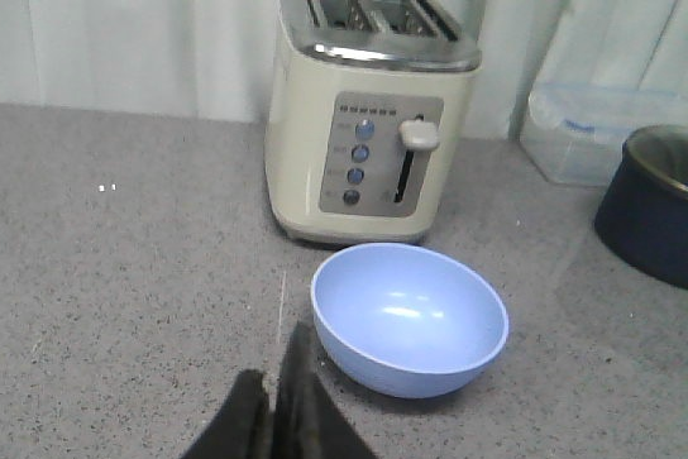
Please report the left/right offset of the white appliance from the gripper. (Unit: millimeters) A rough figure will do.
Answer: Right by 70 mm
What's the forward offset of the white appliance from the fingertips along the tool axis in millimeters? A rough figure will do.
Answer: 370 mm
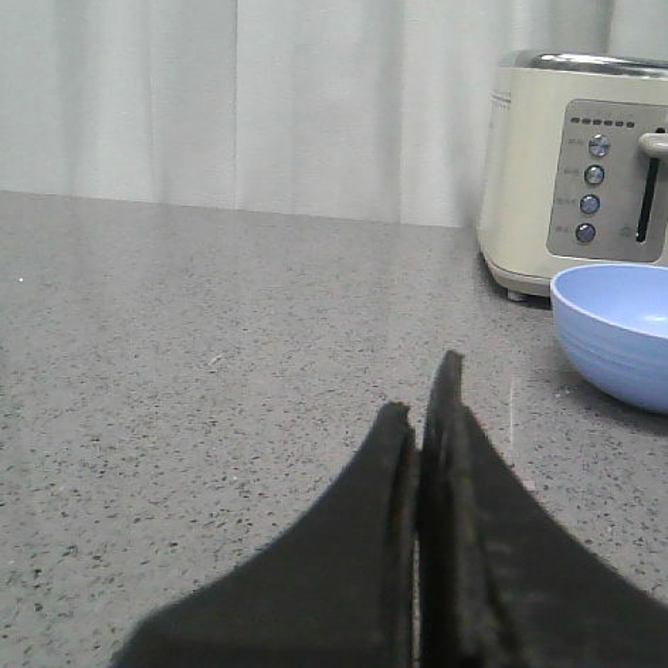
Please report the left/right offset of the white appliance from the gripper. (Unit: millimeters) A rough figure will do.
Answer: Right by 119 mm
What's the forward offset of the white appliance from the fingertips along the tool axis in millimeters? A rough figure will do.
Answer: 385 mm
